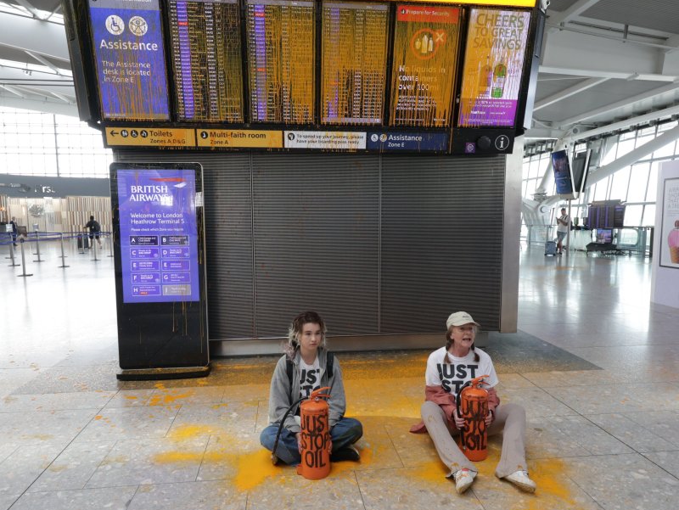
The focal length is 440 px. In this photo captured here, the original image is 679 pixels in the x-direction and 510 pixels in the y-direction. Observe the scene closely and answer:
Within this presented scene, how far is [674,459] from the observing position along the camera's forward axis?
3.50 meters

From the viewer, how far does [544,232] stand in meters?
25.1

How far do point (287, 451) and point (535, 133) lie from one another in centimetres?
3057

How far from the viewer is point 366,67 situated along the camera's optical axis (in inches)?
212

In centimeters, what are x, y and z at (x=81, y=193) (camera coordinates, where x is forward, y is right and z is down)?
(3584, -2169, -521)

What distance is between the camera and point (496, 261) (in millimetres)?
6344

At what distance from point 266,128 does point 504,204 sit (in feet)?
11.5

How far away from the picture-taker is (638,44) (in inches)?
567

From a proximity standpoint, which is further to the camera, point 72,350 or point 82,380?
point 72,350

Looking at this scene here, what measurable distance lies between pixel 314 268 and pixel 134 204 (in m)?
2.43

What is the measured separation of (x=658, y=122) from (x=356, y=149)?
102ft

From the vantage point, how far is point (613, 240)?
72.3 feet

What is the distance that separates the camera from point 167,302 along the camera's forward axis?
209 inches

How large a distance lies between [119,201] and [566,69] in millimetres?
14127

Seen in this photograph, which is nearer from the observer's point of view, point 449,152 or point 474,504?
point 474,504

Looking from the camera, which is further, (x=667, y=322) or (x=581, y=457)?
(x=667, y=322)

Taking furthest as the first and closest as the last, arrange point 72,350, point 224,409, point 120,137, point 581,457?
point 72,350, point 120,137, point 224,409, point 581,457

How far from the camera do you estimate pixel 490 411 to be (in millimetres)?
3481

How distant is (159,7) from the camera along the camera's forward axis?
4718 millimetres

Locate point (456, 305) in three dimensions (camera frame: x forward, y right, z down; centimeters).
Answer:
(636, 167, 73)

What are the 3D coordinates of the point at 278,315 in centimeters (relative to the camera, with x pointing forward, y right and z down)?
(603, -84, 83)

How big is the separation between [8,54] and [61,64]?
2.28 metres

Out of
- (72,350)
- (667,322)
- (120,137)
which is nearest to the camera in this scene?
(120,137)
